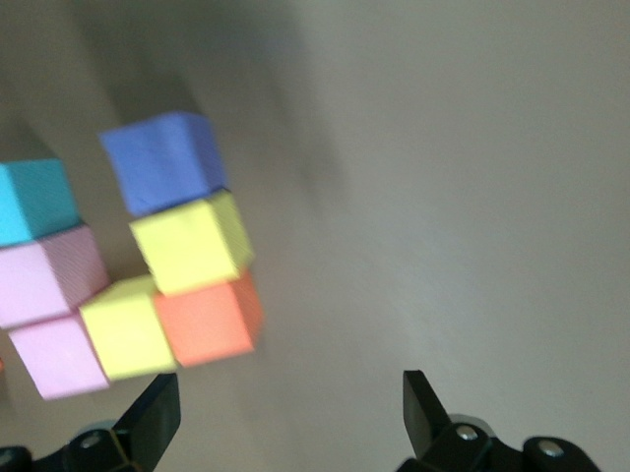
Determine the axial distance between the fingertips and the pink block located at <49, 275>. around 13.6 cm
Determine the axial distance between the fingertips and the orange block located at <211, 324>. around 13.6 cm
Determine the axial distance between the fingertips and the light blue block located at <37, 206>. around 14.9 cm
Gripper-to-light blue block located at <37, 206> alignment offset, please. 21.1 cm to the left, 6.8 cm up
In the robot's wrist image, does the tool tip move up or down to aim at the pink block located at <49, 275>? up
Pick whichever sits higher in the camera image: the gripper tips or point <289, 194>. point <289, 194>
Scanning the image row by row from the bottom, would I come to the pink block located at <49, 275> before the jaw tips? no
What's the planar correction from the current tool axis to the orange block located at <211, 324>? 7.2 cm to the left, 2.5 cm down
